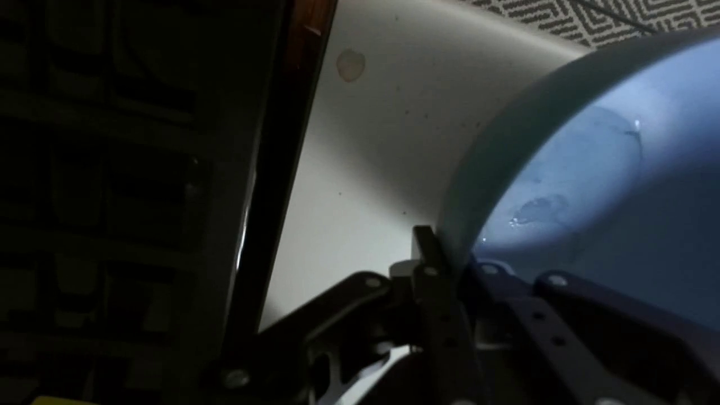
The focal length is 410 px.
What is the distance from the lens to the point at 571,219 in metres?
0.196

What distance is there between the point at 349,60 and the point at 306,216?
84 millimetres

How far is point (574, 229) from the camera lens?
0.650 feet

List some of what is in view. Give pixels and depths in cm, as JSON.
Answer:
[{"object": "worktop", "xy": [349, 185], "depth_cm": 22.0}]

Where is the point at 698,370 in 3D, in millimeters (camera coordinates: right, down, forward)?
(73, 36, 89)

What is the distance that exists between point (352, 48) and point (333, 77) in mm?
16

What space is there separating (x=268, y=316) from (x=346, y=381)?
148mm

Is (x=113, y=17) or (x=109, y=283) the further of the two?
(x=109, y=283)

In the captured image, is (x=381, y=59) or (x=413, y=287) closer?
(x=413, y=287)

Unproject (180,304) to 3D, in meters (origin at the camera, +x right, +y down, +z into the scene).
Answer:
(-0.097, 0.053, 0.221)

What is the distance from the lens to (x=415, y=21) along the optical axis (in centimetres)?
18.8

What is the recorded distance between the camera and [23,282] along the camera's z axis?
0.692ft

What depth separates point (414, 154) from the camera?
0.218m

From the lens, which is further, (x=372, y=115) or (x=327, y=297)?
(x=372, y=115)

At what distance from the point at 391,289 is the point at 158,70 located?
133mm

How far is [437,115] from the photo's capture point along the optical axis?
0.210 metres

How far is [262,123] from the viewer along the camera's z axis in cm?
18.1

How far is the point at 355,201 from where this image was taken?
22.4 centimetres
